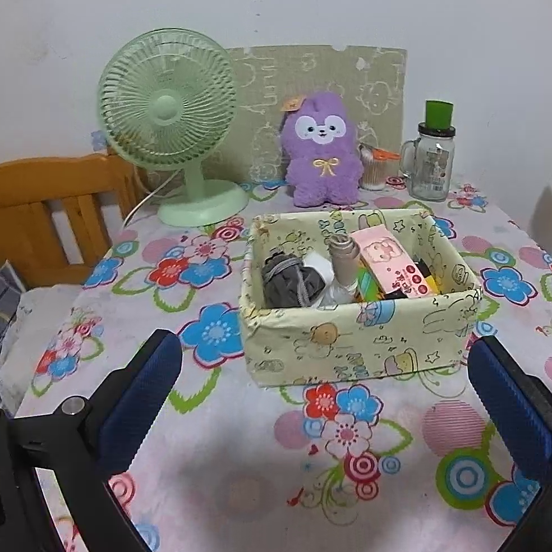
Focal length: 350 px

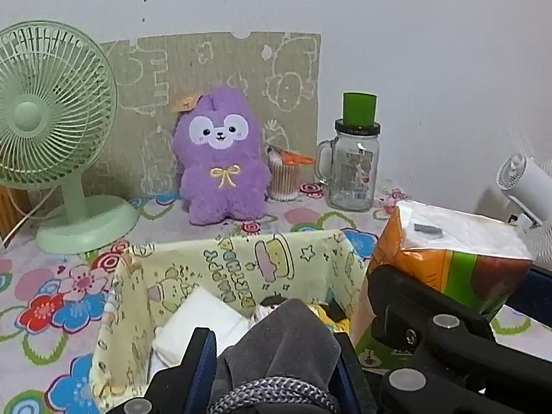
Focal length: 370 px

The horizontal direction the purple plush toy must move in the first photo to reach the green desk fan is left.
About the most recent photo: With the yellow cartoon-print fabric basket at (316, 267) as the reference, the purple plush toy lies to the left in the picture.
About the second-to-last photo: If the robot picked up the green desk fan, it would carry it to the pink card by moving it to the right in the frame.
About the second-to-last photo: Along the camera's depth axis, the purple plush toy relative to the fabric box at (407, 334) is farther.
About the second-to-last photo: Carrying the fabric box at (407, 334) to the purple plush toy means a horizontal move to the left in the frame.
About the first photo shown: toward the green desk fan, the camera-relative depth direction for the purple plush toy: closer
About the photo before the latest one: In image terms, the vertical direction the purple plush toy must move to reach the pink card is down.
